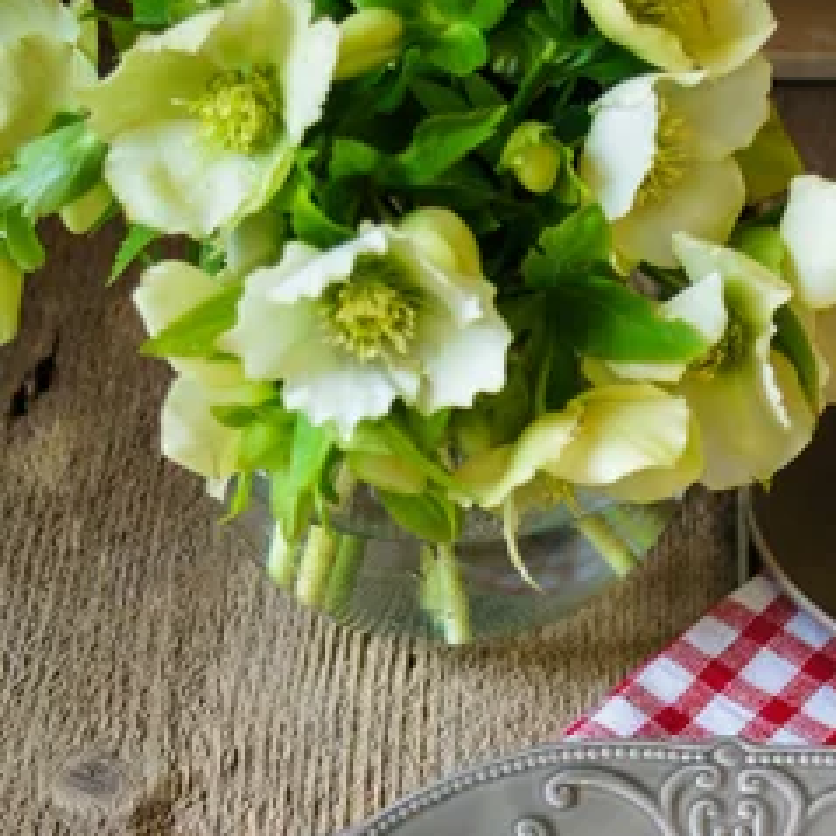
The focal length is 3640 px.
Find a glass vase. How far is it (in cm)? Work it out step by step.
Location: (459, 571)
Edges: (264, 568), (648, 550)
Span in the image = sqrt((648 - 264)^2 + (568 - 550)^2) = 384 px
Physical span ≈ 8.3 cm
Distance = focal length * physical span / span in the image = 3640 * 8.3 / 384 = 78.7 cm
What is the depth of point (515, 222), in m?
0.702
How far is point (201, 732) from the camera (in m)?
0.781
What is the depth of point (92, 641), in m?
0.801
